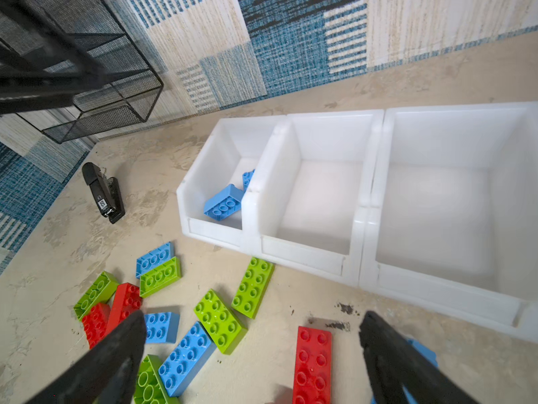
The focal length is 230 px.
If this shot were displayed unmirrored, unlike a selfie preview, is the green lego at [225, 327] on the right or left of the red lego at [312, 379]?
Left.
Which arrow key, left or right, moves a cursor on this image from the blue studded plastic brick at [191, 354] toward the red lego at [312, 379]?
Right.
